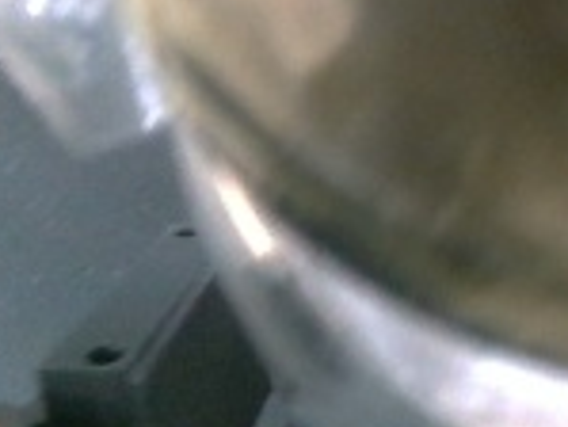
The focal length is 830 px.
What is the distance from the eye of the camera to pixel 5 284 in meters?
0.141

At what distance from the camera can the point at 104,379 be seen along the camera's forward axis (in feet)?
0.231

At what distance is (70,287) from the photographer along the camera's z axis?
137 millimetres

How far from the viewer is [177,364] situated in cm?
7.5

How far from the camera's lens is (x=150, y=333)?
74 millimetres

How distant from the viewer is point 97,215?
150 mm

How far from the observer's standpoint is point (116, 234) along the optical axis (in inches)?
5.70
